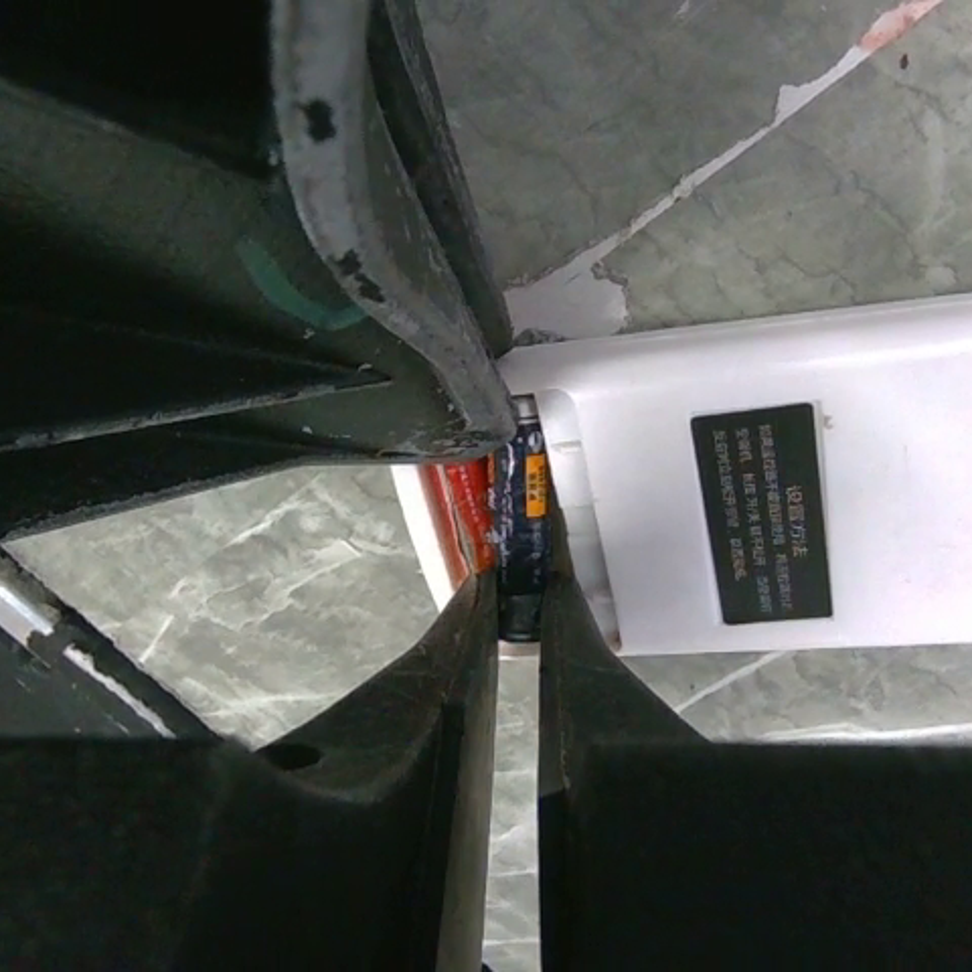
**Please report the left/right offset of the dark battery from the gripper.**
0.1 cm to the left

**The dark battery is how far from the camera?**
~14.0 cm

